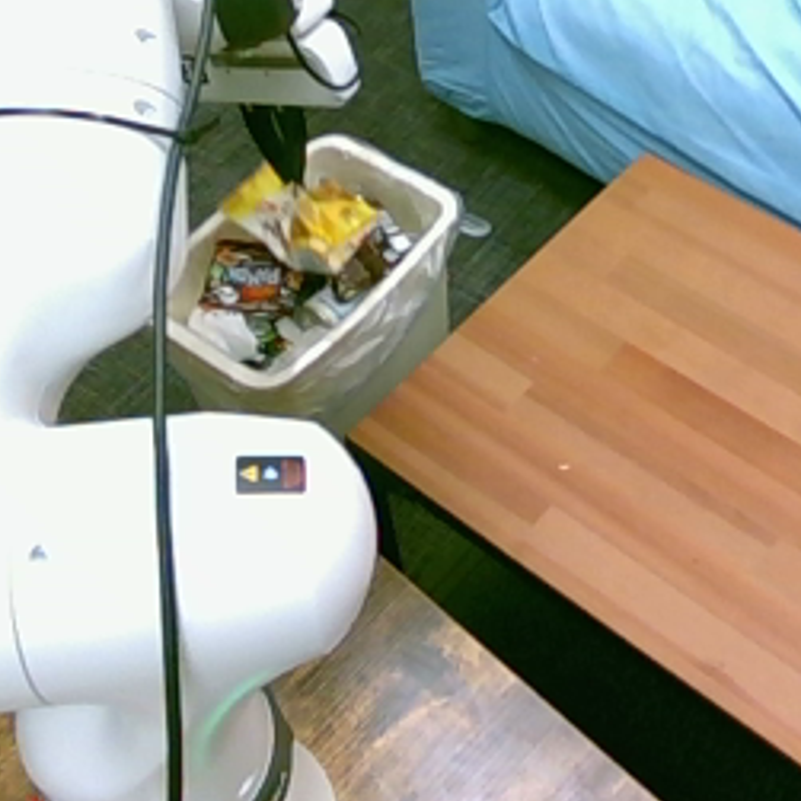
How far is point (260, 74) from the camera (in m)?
1.19
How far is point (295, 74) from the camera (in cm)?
117.2
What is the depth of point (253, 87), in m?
1.20
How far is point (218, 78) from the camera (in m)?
1.21
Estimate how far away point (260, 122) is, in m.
1.24
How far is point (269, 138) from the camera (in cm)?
124.5
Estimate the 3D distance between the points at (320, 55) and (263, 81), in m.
0.09
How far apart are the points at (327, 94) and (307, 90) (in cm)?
2.1
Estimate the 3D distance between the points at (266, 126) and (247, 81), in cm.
5.5
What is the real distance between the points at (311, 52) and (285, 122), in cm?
11.0
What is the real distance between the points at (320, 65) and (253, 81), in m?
0.09
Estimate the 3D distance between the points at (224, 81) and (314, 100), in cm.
10.0
